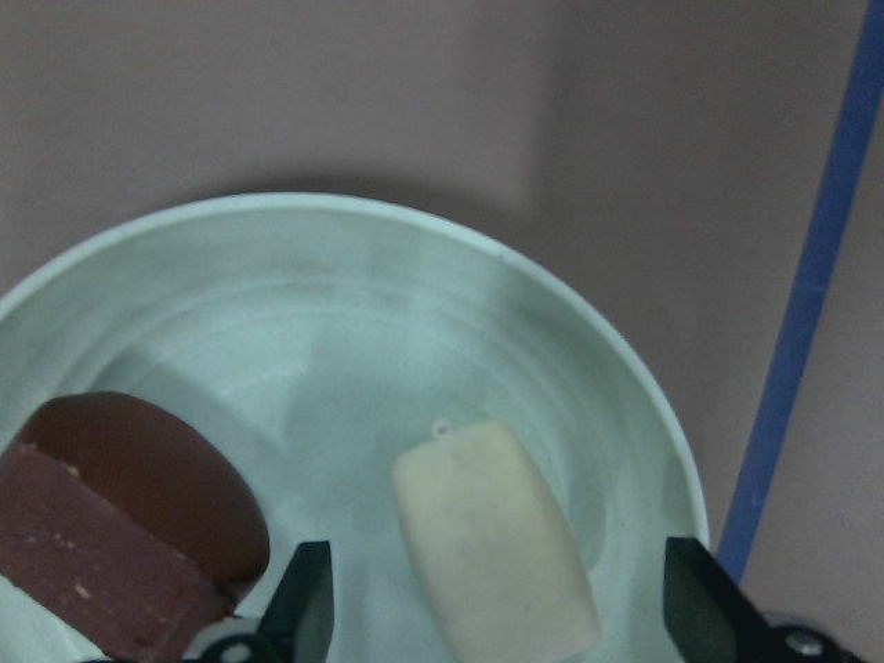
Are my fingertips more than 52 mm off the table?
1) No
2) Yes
1) No
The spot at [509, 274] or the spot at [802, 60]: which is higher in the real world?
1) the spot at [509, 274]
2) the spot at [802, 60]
1) the spot at [509, 274]
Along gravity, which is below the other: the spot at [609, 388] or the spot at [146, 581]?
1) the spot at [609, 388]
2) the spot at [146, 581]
1) the spot at [609, 388]
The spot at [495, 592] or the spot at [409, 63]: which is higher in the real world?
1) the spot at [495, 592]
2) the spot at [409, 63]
1) the spot at [495, 592]
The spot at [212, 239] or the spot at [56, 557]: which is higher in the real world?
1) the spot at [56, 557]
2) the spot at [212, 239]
1) the spot at [56, 557]
